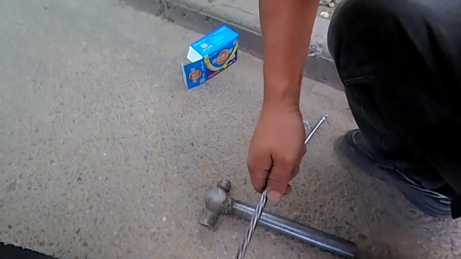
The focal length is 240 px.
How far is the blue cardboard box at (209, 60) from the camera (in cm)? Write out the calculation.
Edges: (181, 73), (238, 36)
True span ≈ 21.0 cm
Span in pixels = √((238 − 181)² + (73 − 36)²) = 68 px
Depth = focal length × true span ÷ span in pixels = 240 × 21.0 ÷ 68 = 74.1 cm
